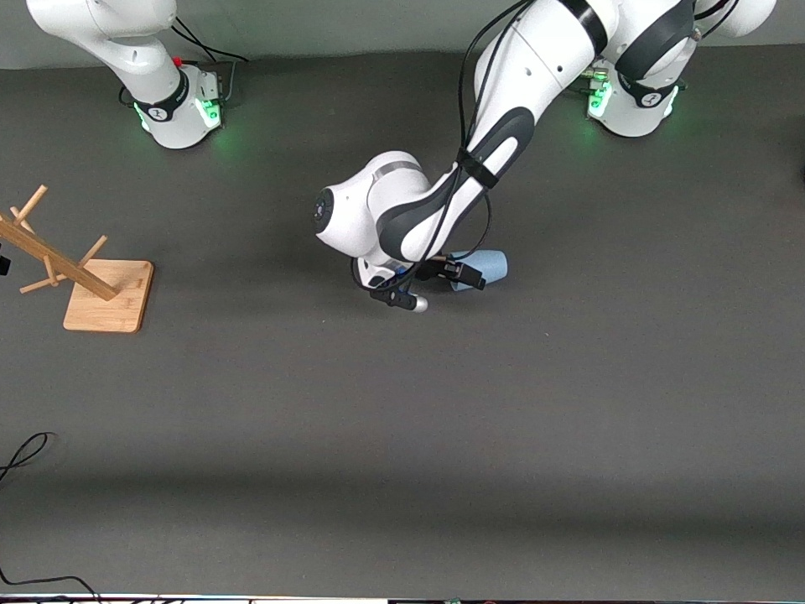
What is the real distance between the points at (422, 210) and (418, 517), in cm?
56.7
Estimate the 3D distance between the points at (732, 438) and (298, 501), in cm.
79.3
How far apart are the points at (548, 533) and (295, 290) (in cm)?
66.1
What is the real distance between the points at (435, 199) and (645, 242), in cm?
64.0
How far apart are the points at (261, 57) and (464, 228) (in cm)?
68.0
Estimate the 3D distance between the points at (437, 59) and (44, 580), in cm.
133.9
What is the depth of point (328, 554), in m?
0.956
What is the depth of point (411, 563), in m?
0.947
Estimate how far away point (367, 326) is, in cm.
110.1
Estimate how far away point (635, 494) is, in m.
0.966
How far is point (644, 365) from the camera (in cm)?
104.4
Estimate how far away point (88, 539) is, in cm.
98.0
